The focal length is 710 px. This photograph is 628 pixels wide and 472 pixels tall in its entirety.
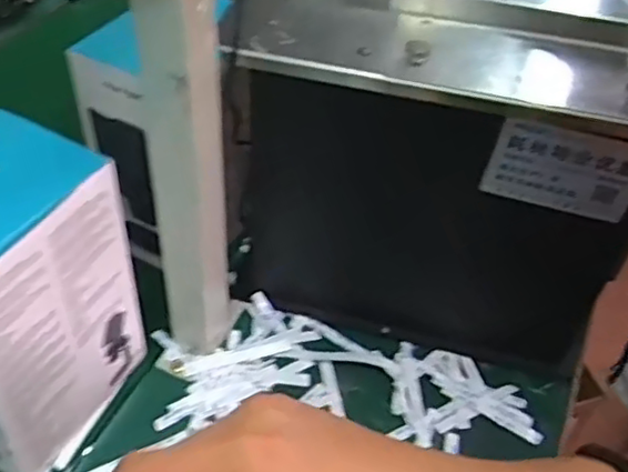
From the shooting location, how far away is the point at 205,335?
0.64m

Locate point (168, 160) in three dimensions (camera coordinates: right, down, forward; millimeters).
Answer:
(-103, -53, 499)

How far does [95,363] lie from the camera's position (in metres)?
0.58

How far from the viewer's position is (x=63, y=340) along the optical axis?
1.700ft

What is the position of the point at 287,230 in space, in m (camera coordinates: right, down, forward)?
(-0.024, -0.005, 0.639)

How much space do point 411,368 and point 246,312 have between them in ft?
0.54

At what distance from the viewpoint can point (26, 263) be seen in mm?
444

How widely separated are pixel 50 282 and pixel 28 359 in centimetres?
5.6

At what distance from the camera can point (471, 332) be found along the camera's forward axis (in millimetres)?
649

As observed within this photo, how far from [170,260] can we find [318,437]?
0.33 metres

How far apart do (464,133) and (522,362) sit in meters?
0.25

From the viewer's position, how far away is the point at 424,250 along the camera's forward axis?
0.60m

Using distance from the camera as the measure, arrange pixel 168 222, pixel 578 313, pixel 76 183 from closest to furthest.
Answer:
pixel 76 183 → pixel 168 222 → pixel 578 313

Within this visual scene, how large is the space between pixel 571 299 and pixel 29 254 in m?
0.43

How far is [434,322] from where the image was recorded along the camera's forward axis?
656mm

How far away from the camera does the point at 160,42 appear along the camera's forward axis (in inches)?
16.80

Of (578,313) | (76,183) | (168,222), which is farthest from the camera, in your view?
(578,313)

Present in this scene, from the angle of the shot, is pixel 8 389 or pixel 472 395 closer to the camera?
pixel 8 389

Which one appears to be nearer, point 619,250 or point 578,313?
point 619,250

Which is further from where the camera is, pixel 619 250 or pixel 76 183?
pixel 619 250

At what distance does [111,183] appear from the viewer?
1.659 ft

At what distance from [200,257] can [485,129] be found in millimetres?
237

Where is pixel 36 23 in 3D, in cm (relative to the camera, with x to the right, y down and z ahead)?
(-40.6, -30.9, 102.3)
